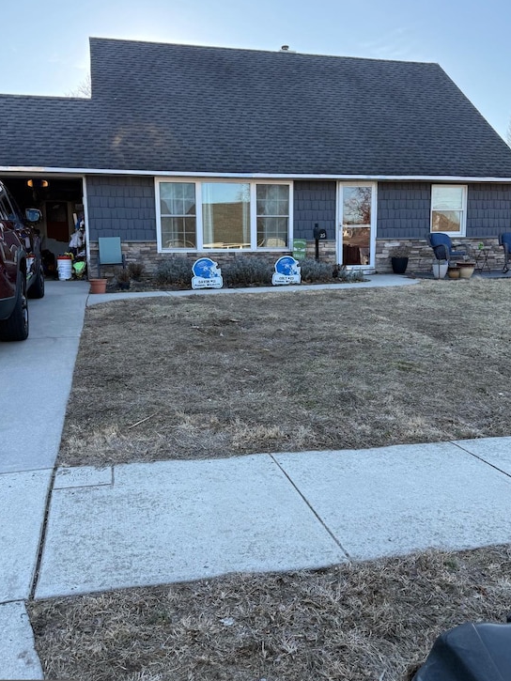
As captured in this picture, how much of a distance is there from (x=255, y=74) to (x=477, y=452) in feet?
46.7

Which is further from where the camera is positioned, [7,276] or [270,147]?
[270,147]

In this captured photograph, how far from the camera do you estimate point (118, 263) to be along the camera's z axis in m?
11.8

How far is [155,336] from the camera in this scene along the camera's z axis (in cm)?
629

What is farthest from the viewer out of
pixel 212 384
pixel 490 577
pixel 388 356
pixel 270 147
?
pixel 270 147

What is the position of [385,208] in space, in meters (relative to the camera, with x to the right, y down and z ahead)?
(3.38, -3.43, 13.50)

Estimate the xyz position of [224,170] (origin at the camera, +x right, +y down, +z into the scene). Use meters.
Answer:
(-0.71, -3.98, 12.06)

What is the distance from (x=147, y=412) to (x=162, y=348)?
1923mm

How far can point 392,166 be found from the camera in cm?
1309

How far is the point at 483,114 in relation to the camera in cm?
1571

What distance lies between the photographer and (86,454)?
128 inches

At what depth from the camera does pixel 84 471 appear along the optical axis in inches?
120

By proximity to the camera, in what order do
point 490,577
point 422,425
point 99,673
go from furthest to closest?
point 422,425, point 490,577, point 99,673

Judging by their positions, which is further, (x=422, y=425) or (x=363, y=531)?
(x=422, y=425)

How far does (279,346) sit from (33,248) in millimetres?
4659

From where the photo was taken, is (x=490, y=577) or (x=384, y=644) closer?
(x=384, y=644)

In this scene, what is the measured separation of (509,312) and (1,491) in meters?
7.62

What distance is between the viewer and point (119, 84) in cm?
1324

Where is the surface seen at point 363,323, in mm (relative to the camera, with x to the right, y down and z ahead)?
(1470, -237, 7161)

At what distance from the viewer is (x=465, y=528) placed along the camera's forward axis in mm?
2520

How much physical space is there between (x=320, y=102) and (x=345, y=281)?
19.5ft

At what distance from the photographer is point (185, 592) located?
6.69 ft

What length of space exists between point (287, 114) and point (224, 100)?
172 centimetres
